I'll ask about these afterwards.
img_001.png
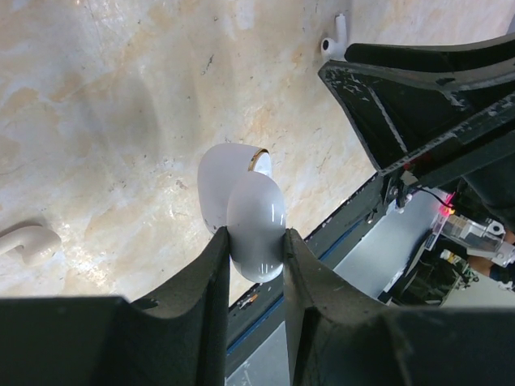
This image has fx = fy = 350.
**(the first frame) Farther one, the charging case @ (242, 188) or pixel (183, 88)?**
pixel (183, 88)

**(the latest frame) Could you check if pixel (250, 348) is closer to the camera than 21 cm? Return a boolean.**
false

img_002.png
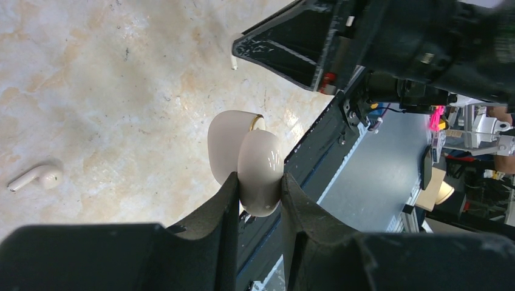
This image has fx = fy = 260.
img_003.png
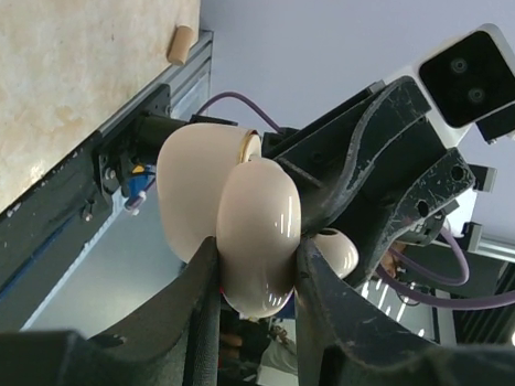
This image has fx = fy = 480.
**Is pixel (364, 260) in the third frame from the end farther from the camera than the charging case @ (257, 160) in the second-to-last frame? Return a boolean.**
true

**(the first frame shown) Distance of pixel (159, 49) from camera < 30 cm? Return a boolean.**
true

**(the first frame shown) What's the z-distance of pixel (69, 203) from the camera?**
about 16.1 cm

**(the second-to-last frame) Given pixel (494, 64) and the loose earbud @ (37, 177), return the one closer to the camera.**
pixel (494, 64)

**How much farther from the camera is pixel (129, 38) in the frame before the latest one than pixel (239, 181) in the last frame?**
10.3 cm

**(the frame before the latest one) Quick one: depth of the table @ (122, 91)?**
about 22.9 cm

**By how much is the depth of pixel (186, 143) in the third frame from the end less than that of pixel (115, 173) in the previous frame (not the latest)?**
4.2 cm

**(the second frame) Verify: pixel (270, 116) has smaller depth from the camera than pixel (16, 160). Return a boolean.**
false

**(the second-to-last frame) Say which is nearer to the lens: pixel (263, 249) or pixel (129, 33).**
pixel (129, 33)

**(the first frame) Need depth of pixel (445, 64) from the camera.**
about 21.6 cm

